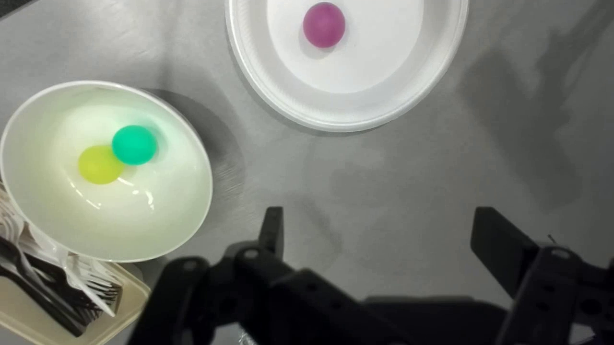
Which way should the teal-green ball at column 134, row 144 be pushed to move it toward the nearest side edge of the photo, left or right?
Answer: left
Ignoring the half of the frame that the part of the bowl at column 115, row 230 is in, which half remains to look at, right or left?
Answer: right
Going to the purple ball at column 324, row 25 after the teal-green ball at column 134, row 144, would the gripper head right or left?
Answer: right
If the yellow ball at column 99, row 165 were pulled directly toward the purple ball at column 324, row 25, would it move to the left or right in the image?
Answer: right
